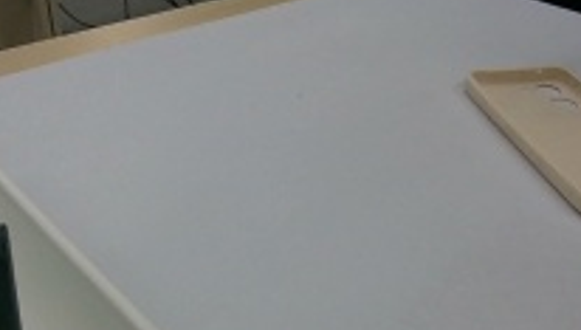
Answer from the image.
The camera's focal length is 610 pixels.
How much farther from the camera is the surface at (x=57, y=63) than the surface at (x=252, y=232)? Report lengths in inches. approx. 5.9 in
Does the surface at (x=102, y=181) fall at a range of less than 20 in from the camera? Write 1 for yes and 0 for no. 1
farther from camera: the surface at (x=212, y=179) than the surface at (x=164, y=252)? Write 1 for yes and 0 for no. 1
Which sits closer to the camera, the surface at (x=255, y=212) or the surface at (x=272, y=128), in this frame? the surface at (x=255, y=212)
